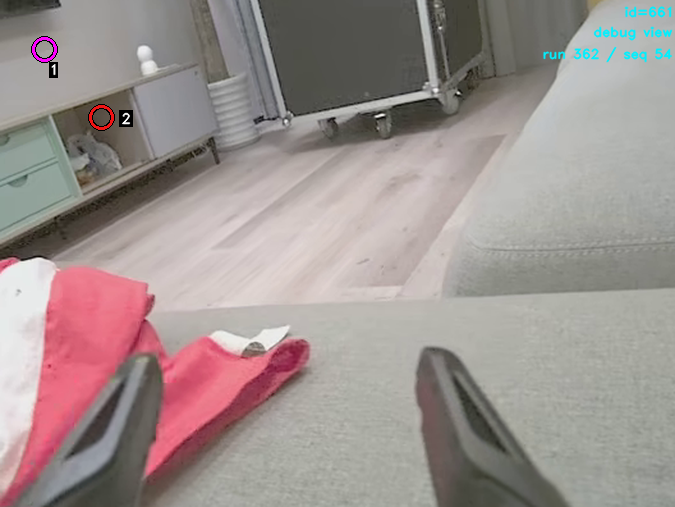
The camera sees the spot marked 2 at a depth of 2.75 m.
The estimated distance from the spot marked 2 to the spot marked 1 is 0.36 m.
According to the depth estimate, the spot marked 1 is 2.68 m from the camera.
